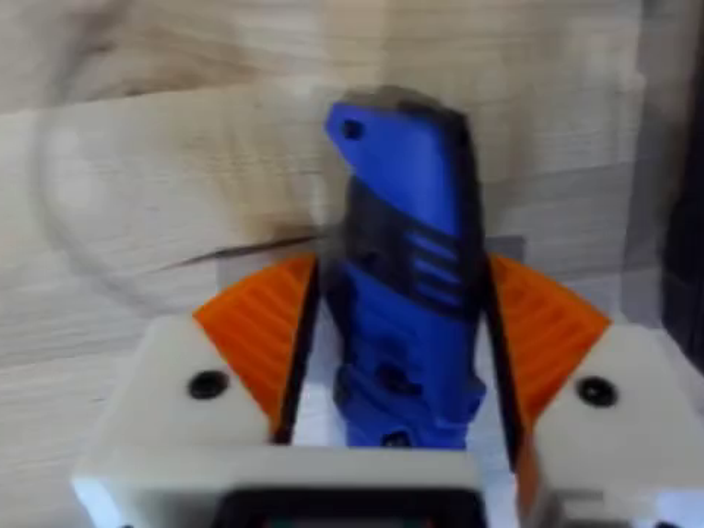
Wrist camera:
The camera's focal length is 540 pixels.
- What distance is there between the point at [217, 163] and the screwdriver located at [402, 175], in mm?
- A string stretched from the point at [217, 163] to the screwdriver located at [402, 175] would measure 67 millimetres.
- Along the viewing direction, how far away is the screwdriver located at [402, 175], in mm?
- In camera coordinates, the screwdriver located at [402, 175] has a depth of 172 millimetres.
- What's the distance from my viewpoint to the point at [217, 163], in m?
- The distance from the camera to the point at [217, 163] is 0.192 metres.
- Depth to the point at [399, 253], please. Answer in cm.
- The z-distance from the camera to the point at [399, 253] is 17.5 centimetres.
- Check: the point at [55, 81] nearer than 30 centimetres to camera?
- yes
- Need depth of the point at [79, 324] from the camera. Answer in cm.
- The point at [79, 324] has a depth from the camera of 21.2 centimetres.
